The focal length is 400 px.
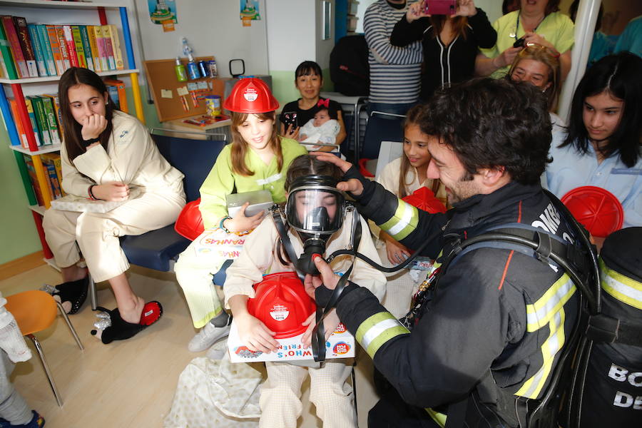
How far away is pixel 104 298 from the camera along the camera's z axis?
2.83m

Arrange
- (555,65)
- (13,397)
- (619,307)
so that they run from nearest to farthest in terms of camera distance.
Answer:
(619,307) < (13,397) < (555,65)

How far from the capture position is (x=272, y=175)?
2.29 metres

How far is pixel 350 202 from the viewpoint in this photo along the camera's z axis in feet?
5.19

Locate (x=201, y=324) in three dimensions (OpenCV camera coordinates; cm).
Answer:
(-66, 61, 219)

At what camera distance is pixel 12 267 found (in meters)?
3.12

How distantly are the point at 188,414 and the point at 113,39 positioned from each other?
2840 millimetres

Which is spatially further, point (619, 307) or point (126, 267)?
point (126, 267)

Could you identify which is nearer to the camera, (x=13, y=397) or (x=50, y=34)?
(x=13, y=397)

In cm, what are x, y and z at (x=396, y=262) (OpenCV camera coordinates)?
(39, 25, 206)

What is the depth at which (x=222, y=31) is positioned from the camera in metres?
4.42

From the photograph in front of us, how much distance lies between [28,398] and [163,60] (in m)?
2.98

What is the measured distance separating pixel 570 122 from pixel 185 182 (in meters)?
2.34

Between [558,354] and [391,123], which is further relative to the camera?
[391,123]

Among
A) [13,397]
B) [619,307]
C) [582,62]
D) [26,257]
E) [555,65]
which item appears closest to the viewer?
[619,307]

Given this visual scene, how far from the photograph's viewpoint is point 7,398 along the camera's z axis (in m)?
1.74

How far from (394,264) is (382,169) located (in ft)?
2.29

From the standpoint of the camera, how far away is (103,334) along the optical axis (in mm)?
2389

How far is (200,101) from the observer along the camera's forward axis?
13.8ft

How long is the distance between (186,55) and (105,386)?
319cm

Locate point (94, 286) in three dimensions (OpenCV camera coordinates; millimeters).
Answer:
(-1504, 481, 2650)

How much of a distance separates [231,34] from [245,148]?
9.43 feet

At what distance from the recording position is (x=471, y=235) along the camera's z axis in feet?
3.67
